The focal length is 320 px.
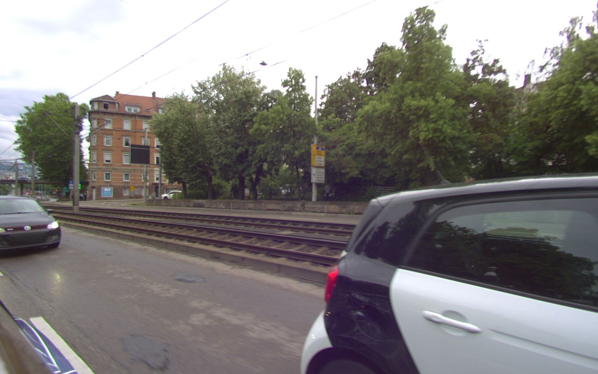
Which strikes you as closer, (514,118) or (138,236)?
(138,236)

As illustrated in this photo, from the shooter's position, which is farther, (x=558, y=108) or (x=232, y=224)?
(x=558, y=108)

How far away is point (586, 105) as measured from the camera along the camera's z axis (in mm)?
14643

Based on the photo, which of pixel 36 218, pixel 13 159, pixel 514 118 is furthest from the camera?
pixel 13 159

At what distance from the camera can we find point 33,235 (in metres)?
8.67

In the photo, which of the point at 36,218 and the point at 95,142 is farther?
the point at 95,142

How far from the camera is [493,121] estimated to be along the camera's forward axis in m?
19.5

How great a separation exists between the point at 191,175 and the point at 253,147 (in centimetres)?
1141

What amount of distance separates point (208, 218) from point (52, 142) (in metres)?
69.1

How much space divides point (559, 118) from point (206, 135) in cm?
3282

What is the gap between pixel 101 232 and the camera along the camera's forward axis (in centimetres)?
1085

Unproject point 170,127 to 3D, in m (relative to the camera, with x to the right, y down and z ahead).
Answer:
(-15.69, -7.04, 38.71)

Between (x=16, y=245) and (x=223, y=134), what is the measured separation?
73.5 feet

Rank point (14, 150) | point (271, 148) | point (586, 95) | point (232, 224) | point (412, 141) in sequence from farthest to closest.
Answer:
point (14, 150)
point (271, 148)
point (412, 141)
point (586, 95)
point (232, 224)

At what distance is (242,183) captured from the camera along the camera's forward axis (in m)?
33.4

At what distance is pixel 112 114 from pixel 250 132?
154 feet

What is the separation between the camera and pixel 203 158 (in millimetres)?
36469

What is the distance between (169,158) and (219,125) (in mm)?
9690

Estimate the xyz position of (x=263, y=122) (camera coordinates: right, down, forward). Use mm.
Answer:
(-2942, -5161, 26294)

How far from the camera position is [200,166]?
133 feet

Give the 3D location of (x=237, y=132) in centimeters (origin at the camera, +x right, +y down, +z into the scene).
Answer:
(-578, -496, 2953)

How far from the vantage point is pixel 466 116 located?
19.4 metres

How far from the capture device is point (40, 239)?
30.3ft
